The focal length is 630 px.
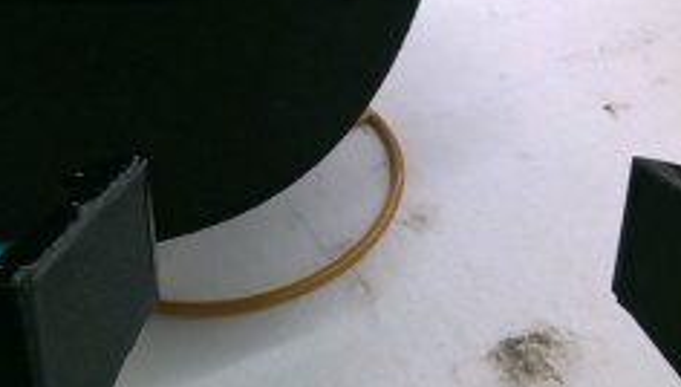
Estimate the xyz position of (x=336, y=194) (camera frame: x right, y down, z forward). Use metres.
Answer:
(-0.002, 0.000, 0.287)

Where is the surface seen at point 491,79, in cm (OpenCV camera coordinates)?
(8.4, -6.4, 34.7)

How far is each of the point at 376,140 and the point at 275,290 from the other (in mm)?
104

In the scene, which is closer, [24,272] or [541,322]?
[24,272]

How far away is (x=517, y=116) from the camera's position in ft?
1.054

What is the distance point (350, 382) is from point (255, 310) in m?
0.048

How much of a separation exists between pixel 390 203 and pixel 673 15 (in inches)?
9.59

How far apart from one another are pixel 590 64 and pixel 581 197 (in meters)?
0.112

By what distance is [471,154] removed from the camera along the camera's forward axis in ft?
0.992

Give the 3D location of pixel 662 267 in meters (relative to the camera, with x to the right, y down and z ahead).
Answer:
(0.048, 0.011, 0.094)

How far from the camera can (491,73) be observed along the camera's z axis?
35.2 centimetres

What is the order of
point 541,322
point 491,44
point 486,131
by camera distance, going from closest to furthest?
point 541,322 < point 486,131 < point 491,44

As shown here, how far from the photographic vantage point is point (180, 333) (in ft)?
0.777

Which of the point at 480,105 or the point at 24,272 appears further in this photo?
the point at 480,105

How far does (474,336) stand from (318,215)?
0.086 meters

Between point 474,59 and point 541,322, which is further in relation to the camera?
point 474,59

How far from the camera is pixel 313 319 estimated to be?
0.239 metres

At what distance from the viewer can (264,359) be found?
0.228 m

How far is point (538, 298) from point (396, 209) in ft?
0.227

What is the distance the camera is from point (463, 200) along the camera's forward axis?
0.280 meters

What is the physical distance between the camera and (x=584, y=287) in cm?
24.2

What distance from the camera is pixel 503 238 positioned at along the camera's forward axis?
0.263 metres

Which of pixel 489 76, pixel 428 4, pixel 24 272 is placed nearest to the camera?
pixel 24 272
